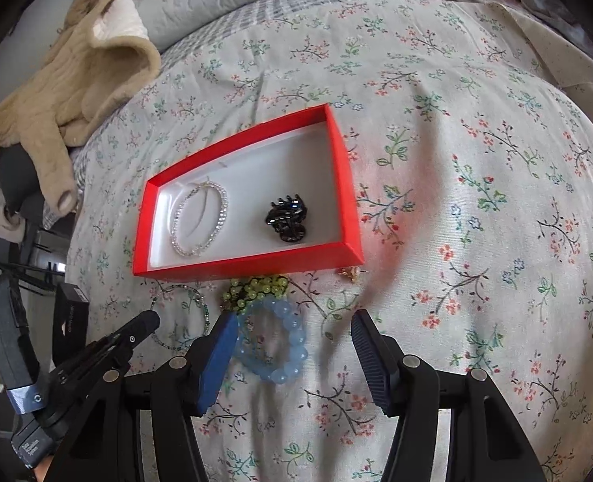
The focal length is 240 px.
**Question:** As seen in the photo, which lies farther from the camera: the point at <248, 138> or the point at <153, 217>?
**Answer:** point at <153, 217>

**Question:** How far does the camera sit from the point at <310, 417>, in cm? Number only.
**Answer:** 13.5

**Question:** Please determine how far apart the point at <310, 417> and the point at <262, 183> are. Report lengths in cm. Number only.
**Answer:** 16.7

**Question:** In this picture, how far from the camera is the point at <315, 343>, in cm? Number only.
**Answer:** 15.4

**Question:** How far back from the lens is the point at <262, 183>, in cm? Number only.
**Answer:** 16.3

